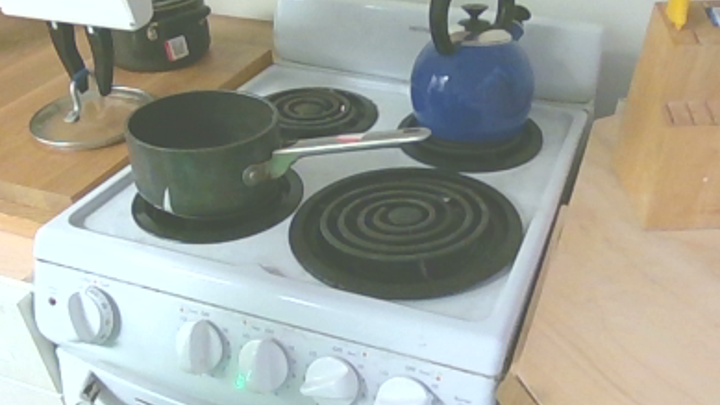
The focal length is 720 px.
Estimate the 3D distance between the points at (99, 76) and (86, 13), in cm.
8.3
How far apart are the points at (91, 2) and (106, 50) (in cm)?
7.1
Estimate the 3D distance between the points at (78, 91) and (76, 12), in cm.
11.4
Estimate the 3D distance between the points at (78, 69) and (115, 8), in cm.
13.0
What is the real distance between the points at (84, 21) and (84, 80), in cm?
9.9
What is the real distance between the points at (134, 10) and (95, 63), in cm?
10.8
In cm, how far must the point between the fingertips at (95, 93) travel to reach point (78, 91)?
1.9
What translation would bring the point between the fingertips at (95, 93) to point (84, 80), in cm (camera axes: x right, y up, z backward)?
-1.3, 1.6, 0.3
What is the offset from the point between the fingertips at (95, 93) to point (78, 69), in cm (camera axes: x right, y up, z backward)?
-1.4, 2.7, 1.5
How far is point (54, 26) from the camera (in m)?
0.860
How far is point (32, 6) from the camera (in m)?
0.844
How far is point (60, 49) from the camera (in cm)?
87.6
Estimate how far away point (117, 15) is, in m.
0.813
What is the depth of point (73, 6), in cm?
82.6
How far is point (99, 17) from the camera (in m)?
0.822
